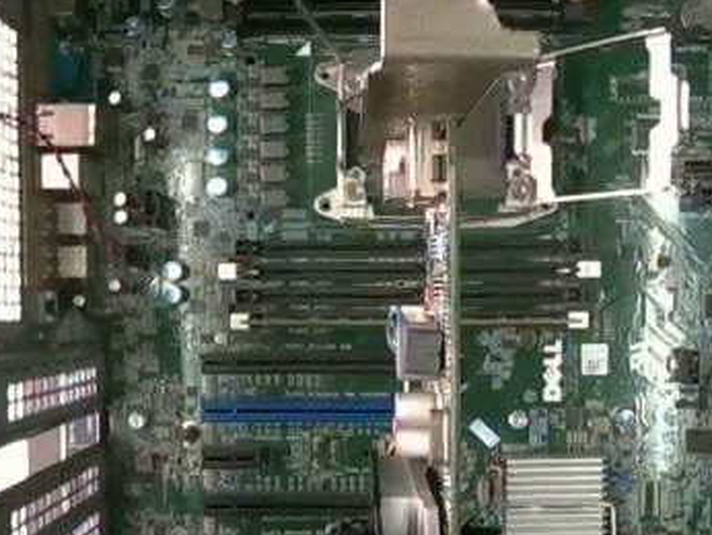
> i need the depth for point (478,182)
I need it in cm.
approximately 34.6 cm
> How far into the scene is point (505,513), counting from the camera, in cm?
approximately 34.0 cm
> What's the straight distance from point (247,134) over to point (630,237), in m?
approximately 0.170 m
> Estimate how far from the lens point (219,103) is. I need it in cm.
approximately 35.3 cm
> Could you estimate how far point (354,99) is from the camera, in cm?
approximately 34.8 cm
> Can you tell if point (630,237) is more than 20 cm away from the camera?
yes
